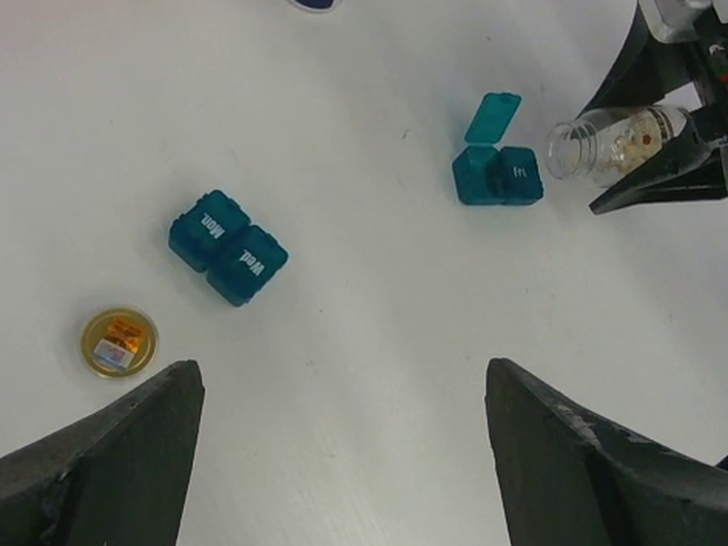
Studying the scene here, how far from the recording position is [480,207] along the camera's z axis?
424mm

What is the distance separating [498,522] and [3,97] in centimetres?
37.5

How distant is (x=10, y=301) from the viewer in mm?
299

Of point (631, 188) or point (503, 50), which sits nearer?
point (631, 188)

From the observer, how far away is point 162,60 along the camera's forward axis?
373 millimetres

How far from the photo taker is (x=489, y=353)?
1.282 ft

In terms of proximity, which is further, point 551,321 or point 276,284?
point 551,321

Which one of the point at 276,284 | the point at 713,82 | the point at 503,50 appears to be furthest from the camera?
the point at 503,50

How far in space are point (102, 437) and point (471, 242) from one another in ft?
1.13

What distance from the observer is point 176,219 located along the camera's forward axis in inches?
12.61

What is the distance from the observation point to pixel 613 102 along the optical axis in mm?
379

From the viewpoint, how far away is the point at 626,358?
43.0 centimetres

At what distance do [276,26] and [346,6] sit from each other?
0.06 meters

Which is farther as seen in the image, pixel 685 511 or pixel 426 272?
pixel 426 272

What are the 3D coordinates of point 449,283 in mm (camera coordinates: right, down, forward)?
(56, 7, 397)

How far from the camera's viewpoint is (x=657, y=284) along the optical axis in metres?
0.46

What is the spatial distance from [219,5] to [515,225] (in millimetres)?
251

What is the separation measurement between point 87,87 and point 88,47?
0.03 metres

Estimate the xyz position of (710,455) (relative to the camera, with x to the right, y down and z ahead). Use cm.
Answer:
(24.9, 13.2, 43.1)

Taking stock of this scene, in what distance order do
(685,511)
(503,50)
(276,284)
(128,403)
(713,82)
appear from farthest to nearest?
(503,50), (276,284), (713,82), (128,403), (685,511)

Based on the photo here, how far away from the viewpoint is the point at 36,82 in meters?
0.34

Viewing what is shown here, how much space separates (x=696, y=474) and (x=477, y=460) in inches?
11.89

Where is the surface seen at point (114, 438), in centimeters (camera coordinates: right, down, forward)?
(-3.9, 2.6, 9.2)
